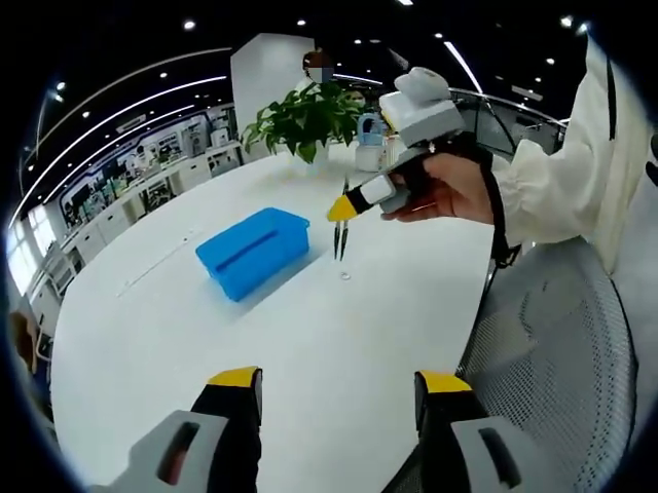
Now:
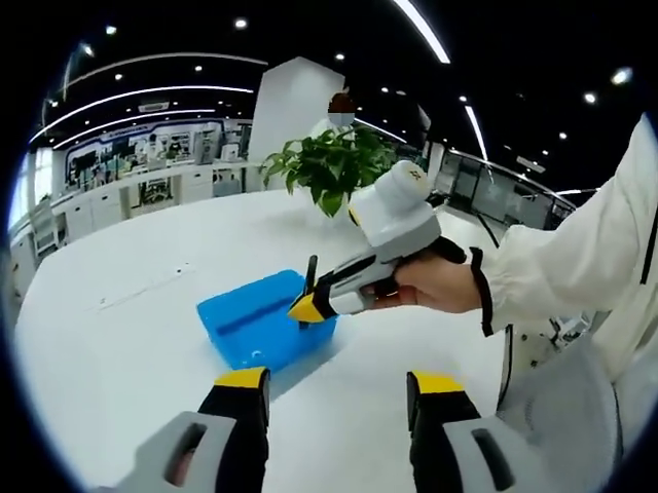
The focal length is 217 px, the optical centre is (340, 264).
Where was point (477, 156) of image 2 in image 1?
[471, 90]
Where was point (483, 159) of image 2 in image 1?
[478, 92]
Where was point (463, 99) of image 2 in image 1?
[439, 35]
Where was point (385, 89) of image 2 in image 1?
[358, 41]
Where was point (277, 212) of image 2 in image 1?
[267, 173]
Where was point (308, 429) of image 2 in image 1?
[285, 326]
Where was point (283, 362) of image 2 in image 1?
[266, 276]
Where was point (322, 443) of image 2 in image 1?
[295, 337]
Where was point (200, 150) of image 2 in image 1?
[190, 144]
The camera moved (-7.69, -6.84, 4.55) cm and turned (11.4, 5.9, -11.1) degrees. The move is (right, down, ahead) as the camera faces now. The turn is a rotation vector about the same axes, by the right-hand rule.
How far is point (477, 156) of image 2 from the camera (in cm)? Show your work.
Match in image 1: (471, 90)
Lens distortion: too large to triangulate
Depth ≈ 415.3 cm
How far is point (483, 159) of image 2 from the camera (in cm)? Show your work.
Match in image 1: (478, 92)
Lens distortion: too large to triangulate
Depth ≈ 410.4 cm
